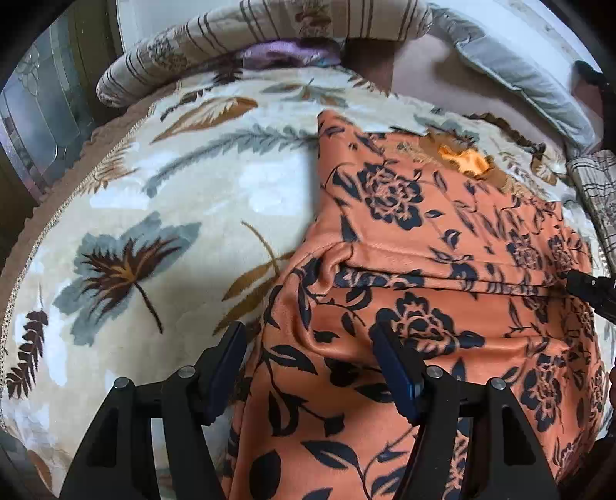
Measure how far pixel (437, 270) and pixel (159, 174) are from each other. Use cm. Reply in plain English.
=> The estimated distance from pixel (159, 174) to pixel (437, 270) is 28.8 cm.
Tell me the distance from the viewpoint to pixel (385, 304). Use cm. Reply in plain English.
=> Along the camera's viewing axis, pixel (385, 304) is 14.9 cm out.
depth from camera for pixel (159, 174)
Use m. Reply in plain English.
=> From where the picture was taken, pixel (159, 174) is about 0.217 m away.
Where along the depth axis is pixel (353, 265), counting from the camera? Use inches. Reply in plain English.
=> In this image, the depth of pixel (353, 265) is roughly 5.6 in.
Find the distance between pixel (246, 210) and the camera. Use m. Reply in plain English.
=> Pixel (246, 210) appears at a camera distance of 0.189 m.
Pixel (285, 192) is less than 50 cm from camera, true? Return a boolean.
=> true
